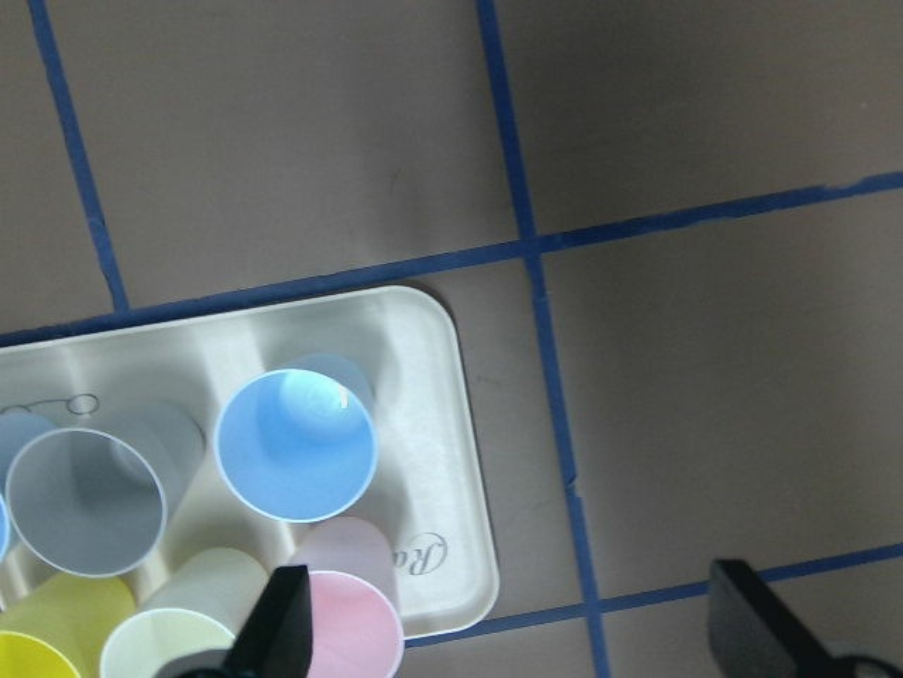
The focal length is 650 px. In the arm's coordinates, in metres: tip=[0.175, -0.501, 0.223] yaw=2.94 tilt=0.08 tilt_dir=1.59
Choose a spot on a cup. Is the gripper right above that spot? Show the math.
Cup: at (92, 493)
Where the gripper would land: (469, 367)
Error right in the picture ≈ -0.216 m
Error up in the picture ≈ -0.065 m
Picture right, in the arm's axes = (cos(yaw), sin(yaw)) = (cos(2.94), sin(2.94)) = (-0.980, 0.200)
Picture up, in the arm's axes = (-sin(yaw), cos(yaw)) = (-0.200, -0.980)
Move = error right · picture right + error up · picture up = -0.216 · (-0.980, 0.200) + (-0.065) · (-0.200, -0.980) = (0.225, 0.021) m
Goal = tip + move = (0.175, -0.501) + (0.225, 0.021) = (0.400, -0.480) m
Length of the move = √(0.225² + 0.021²) = 0.226 m
Lined up (within 0.02 m)? 0.226 ≥ 0.02, so no
